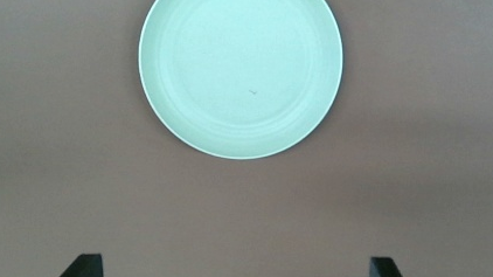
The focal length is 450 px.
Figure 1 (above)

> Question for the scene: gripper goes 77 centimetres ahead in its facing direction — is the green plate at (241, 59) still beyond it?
No.
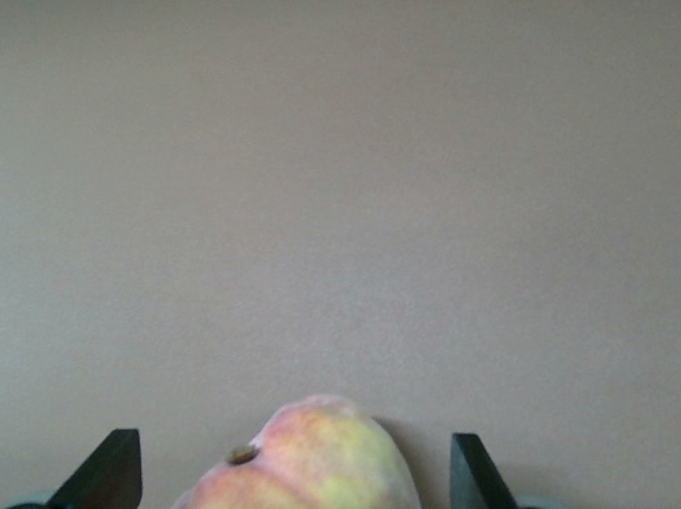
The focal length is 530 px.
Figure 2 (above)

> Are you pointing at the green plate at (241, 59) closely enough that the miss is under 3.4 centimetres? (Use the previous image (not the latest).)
No.
